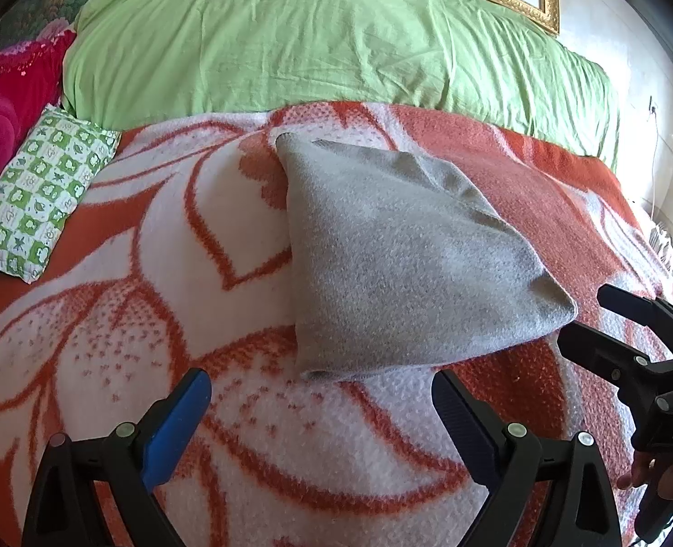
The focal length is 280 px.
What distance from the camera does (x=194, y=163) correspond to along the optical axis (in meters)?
0.352

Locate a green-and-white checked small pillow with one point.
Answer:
[40, 194]

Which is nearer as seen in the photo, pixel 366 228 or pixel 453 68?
pixel 366 228

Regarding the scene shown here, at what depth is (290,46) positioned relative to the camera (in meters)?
0.316

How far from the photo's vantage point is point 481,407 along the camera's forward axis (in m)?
0.078

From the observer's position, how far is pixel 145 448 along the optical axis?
0.186 ft

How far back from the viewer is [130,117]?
1.297ft

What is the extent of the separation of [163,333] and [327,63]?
41.6 cm

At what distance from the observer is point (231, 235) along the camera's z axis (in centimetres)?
29.1

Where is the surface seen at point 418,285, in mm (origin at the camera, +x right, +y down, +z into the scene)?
(58, 8, 194)

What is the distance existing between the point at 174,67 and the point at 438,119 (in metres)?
0.467

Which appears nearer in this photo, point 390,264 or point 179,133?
point 390,264

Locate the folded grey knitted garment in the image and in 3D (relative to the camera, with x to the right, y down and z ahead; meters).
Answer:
(400, 267), at (0.046, -0.004, 0.202)

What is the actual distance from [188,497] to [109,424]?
0.302 feet

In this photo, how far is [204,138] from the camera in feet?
1.346

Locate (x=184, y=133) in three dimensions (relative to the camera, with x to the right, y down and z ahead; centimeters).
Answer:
(-27.5, -26.3, 41.8)

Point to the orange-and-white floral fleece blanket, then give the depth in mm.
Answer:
[122, 258], 262 mm

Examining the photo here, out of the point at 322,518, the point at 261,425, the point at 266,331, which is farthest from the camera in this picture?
the point at 266,331

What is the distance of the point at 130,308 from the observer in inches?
8.74

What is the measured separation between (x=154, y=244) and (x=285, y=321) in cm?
18.7
